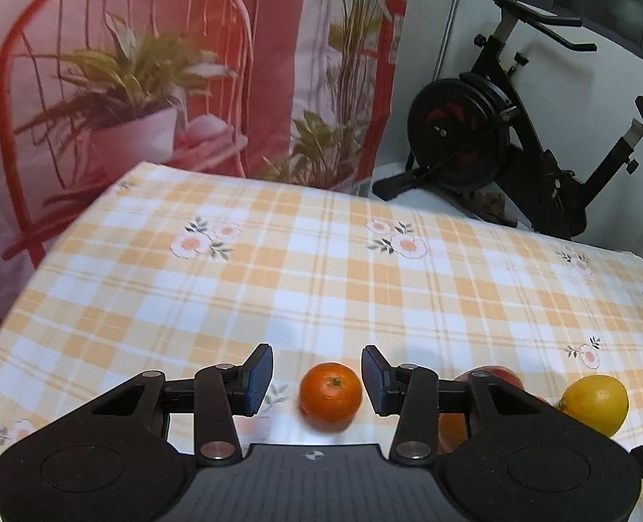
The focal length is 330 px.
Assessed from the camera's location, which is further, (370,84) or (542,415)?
(370,84)

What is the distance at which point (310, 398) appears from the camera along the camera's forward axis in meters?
0.179

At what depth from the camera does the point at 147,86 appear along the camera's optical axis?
369mm

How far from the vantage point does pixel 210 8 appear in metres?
0.362

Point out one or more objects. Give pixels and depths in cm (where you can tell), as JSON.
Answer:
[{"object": "red apple", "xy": [501, 372]}, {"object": "exercise bike", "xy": [501, 124], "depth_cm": 98.5}, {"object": "yellow citrus", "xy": [596, 404]}, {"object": "small mandarin", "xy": [330, 396], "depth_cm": 17.7}]

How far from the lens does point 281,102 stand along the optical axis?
0.593 meters

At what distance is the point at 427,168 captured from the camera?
53.44 inches

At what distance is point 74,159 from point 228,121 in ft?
0.887

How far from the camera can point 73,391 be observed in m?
0.170

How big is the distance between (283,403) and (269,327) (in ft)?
0.201

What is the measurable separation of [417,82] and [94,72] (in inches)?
53.56

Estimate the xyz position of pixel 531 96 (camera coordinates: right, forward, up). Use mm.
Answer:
(883, 1066, 701)

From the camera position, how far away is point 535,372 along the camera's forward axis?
0.748ft

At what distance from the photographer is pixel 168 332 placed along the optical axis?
0.222m

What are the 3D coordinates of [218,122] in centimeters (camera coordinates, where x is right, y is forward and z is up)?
(-17.2, 50.9, 23.4)

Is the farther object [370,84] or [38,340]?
[370,84]

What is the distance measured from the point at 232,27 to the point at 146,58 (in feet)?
0.491

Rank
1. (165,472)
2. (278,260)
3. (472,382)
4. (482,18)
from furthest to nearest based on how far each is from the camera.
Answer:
(482,18) → (278,260) → (472,382) → (165,472)
